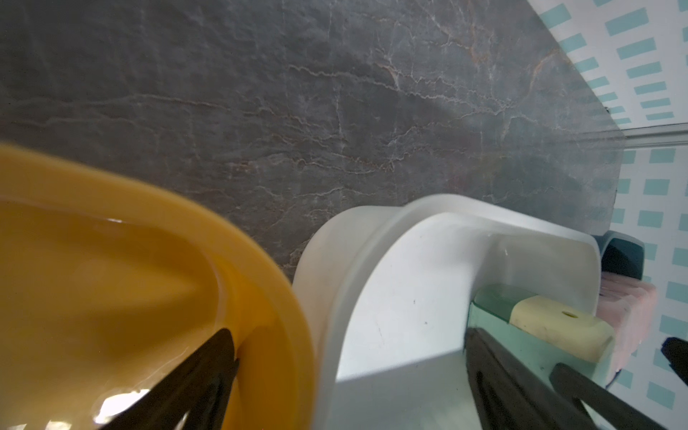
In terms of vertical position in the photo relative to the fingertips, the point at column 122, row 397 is further down.
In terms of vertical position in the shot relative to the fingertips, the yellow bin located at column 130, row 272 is further up.
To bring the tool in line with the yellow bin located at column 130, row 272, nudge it left.
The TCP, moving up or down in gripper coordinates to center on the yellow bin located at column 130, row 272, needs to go 2.9 cm up.
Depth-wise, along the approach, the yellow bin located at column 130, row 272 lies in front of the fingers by 0.6 cm.
